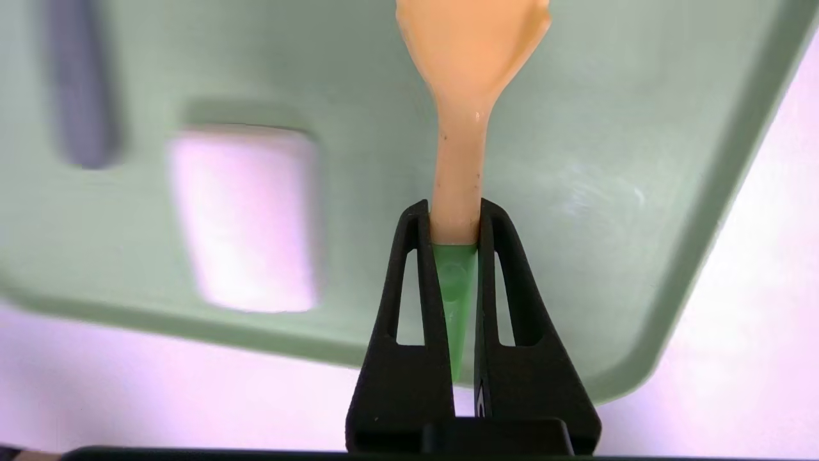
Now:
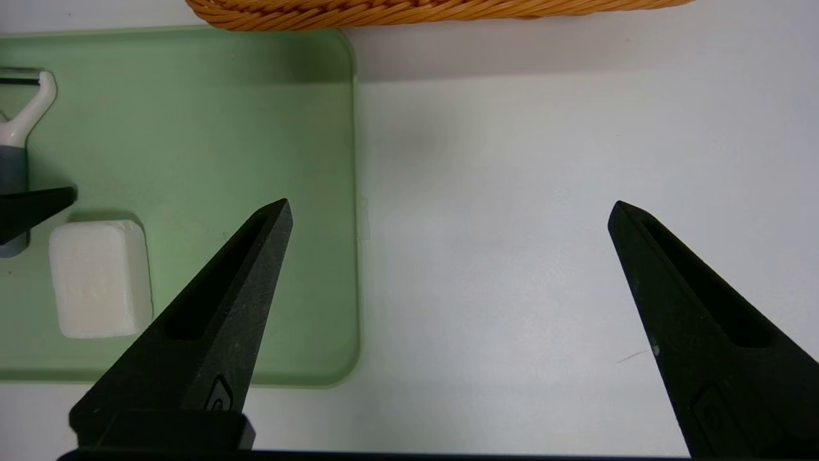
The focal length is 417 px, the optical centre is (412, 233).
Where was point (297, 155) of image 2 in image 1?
[634, 43]
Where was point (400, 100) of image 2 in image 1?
out of view
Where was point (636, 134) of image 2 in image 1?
out of view
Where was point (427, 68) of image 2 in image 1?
out of view
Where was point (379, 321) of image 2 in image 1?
[675, 332]
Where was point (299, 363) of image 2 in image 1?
hidden
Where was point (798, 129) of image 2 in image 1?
out of view
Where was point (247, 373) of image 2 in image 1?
on the gripper
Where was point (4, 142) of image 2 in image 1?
out of view
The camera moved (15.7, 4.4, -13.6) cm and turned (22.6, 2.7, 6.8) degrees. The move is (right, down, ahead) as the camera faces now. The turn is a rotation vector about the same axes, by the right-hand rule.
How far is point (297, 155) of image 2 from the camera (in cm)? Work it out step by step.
Match in image 1: (634, 43)
Lens distortion: small
With the camera's turn undone = (634, 43) rotated by (-22.6, -2.7, -6.8) degrees = (577, 201)
Shift in x = 577 - 297 = 280 px
Pixels from centre = 577 - 412 = 165 px
Depth = (focal length * move right - pixels from centre * move ahead) / shift = (417 * 15.7 - 165 * (-13.6)) / 280 = (6546.9 - (-2244)) / 280 = 8790.9 / 280 = 31.4 cm
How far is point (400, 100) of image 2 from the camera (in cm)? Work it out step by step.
Match in image 1: out of view, so can't triangulate
Depth by eye ~ 30.7 cm
